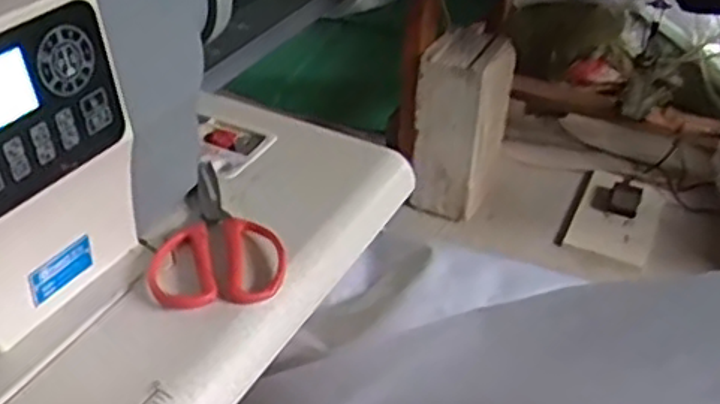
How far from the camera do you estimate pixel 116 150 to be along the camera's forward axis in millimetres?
630

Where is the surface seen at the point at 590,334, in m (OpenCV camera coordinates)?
(0.211, 0.121, 0.760)

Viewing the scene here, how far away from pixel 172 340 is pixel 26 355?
0.099 m

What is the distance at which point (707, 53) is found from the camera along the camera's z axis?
1845 mm

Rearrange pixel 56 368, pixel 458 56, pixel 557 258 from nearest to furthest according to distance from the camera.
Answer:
pixel 56 368
pixel 458 56
pixel 557 258

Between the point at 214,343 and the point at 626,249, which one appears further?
the point at 626,249

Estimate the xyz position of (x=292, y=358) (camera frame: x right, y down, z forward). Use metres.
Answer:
(-0.073, 0.171, 0.914)

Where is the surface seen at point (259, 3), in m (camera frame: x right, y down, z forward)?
(-0.189, -0.374, 1.583)

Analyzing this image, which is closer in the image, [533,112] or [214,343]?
[214,343]

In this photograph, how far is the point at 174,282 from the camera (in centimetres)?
64.7

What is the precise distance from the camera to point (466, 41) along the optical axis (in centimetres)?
175.2

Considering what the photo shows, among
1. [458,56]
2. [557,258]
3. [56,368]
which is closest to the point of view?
[56,368]

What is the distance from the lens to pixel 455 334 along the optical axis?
80.6 centimetres

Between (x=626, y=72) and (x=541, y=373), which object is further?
(x=626, y=72)

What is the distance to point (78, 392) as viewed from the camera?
1.831 feet

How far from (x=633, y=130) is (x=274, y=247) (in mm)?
1532

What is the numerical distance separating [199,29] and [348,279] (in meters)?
0.439

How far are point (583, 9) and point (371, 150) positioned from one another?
1.313 meters

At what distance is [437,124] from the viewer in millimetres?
1831

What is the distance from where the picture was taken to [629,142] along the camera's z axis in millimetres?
2032

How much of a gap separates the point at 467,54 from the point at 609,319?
1063 mm

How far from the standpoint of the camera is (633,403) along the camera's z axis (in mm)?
766

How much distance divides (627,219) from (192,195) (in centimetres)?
133.1
